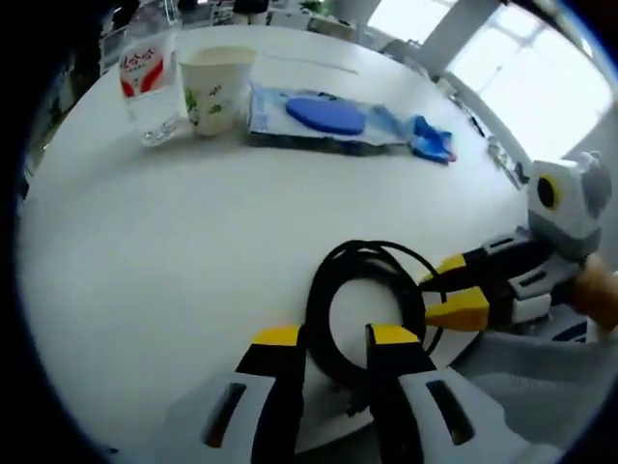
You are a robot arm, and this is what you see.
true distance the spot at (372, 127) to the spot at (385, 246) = 17.4 centimeters.
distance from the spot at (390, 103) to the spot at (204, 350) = 47.9 centimeters.
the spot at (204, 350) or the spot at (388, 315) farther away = The spot at (388, 315).
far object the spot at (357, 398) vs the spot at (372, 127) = The spot at (372, 127).
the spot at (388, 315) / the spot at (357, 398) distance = 7.1 centimeters.
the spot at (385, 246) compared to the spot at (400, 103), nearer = The spot at (385, 246).
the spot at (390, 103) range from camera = 34.8 centimeters.
